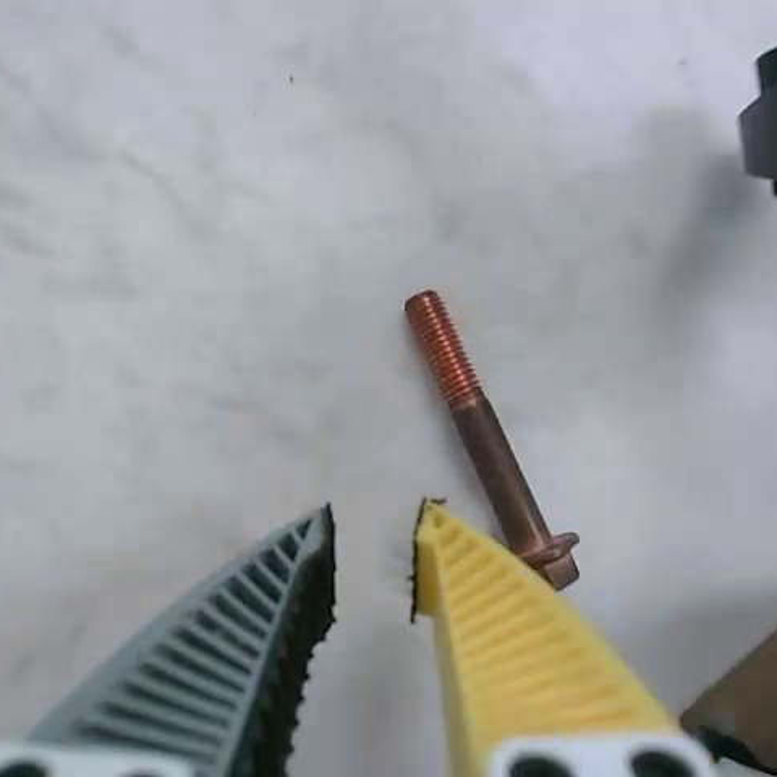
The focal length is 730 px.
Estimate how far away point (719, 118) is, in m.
0.215
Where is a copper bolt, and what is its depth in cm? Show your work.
Location: (486, 436)
Edges: (406, 303), (568, 585)
Size in pixels = sqrt((568 - 406)**2 + (585 - 303)**2) = 325 px
Physical size ~ 8.3 cm
Depth = focal length * physical size / size in pixels = 730 * 8.3 / 325 = 18.6 cm
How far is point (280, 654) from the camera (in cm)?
9.6
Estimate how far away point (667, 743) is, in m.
0.078
